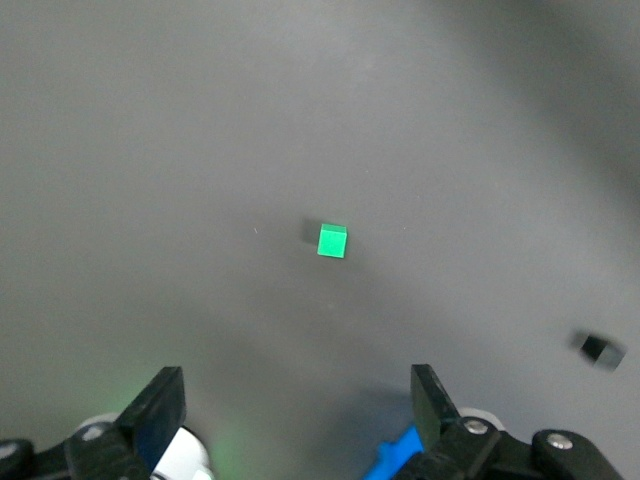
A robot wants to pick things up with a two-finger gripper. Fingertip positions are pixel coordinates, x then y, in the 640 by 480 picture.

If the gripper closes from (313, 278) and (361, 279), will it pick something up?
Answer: No

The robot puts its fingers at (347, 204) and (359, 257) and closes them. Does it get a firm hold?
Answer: No

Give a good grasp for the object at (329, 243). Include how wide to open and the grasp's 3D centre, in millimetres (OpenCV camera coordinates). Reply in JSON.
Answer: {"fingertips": [[312, 236], [351, 240]], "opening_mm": 56, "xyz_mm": [13, -8, 553]}

